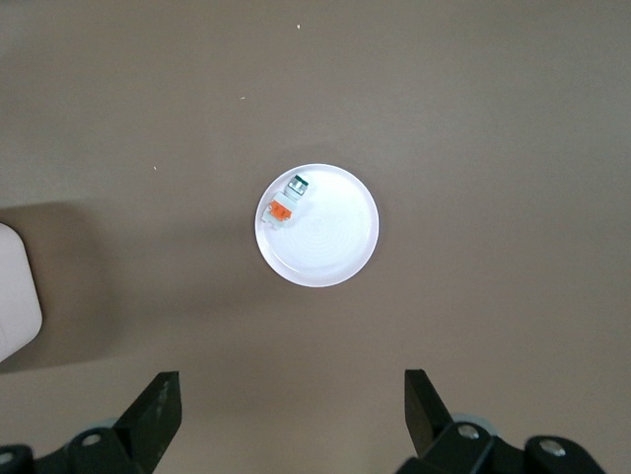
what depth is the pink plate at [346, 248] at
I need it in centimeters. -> 59.0 cm
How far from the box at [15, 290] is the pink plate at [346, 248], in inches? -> 19.0 in
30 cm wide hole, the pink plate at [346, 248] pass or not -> Yes
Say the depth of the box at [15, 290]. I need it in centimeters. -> 53.9 cm
